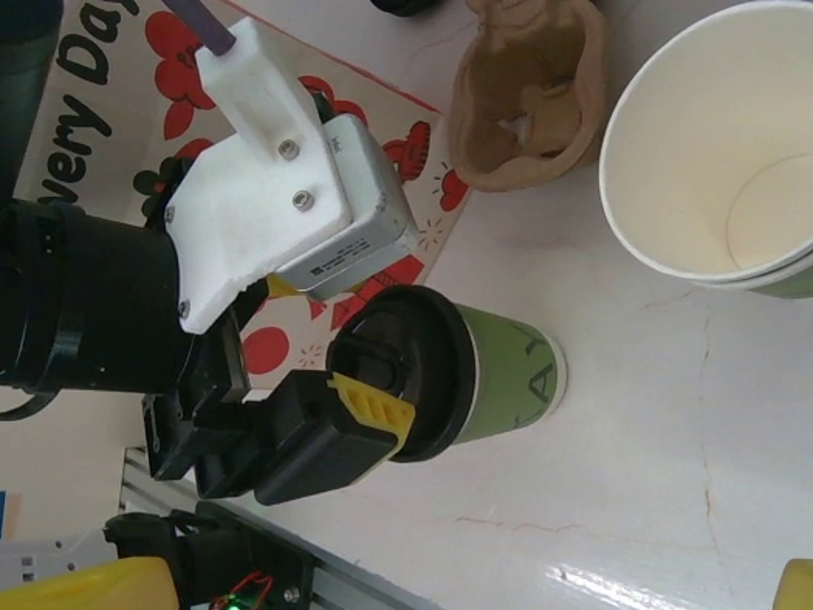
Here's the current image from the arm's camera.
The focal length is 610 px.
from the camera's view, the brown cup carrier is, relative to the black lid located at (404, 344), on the right.
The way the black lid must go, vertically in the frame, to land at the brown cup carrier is up.
